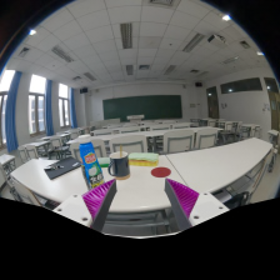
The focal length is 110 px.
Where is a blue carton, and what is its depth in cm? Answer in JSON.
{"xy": [89, 161], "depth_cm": 27.1}
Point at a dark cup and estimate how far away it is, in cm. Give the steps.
Location: (120, 164)
Opposite edges: (109, 165), (129, 165)
Apparent size = 129 − 109 = 20 px
Physical size ≈ 7.8 cm
Distance = focal length × physical size / apparent size = 110 × 7.8 / 20 = 42.9 cm
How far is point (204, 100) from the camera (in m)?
6.195
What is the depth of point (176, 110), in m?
6.311
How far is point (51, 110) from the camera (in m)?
2.943
